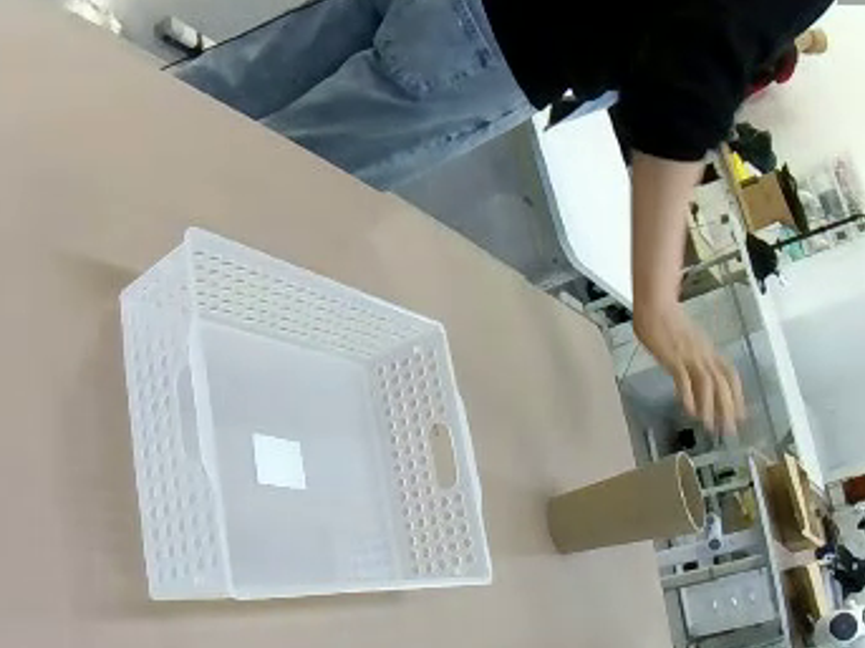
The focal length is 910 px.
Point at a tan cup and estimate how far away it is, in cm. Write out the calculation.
Pixel: (656, 500)
Endpoints: (552, 537), (700, 488)
Apparent span = sqrt((700 - 552)^2 + (537 - 488)^2) = 156 px
True span: about 16.9 cm
Depth = focal length * true span / apparent span = 910 * 16.9 / 156 = 98.6 cm
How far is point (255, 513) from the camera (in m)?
0.595
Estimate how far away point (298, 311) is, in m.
0.641
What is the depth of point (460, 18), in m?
1.061
